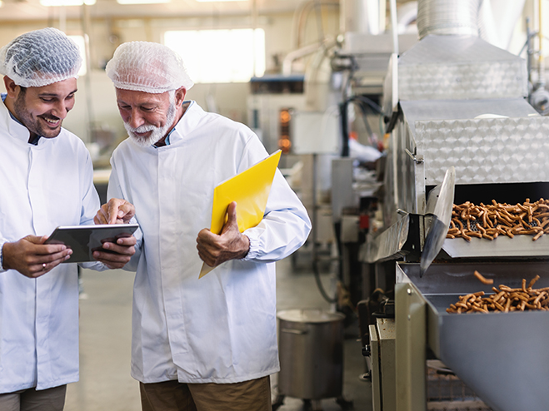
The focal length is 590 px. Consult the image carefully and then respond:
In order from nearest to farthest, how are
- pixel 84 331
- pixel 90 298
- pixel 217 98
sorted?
pixel 84 331
pixel 90 298
pixel 217 98

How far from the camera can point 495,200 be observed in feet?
6.33

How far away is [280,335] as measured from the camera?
3.22 m

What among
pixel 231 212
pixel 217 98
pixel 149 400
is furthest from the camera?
pixel 217 98

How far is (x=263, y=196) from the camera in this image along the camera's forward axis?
62.9 inches

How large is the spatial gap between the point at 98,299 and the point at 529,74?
14.3ft

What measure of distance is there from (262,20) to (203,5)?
4.87 feet

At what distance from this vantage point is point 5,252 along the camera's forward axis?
1.45m

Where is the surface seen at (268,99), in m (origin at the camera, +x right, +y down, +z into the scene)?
(-0.09, -1.57, 8.74)

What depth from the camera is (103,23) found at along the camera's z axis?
12171mm

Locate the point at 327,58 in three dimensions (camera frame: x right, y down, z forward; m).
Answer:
(0.48, -1.34, 5.45)

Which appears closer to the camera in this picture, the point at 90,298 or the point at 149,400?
the point at 149,400

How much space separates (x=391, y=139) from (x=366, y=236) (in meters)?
1.08

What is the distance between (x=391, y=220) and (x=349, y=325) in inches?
91.4

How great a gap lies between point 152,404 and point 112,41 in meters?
11.5

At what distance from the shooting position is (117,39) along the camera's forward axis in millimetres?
12209

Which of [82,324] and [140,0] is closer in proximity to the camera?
[82,324]

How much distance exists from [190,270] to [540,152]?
1.14 meters

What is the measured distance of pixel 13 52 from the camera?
5.27ft

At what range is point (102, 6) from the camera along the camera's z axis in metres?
11.1

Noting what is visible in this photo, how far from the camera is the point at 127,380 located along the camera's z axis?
3771mm

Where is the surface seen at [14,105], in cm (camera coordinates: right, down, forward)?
(-74, -29, 165)

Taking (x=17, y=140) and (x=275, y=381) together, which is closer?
(x=17, y=140)
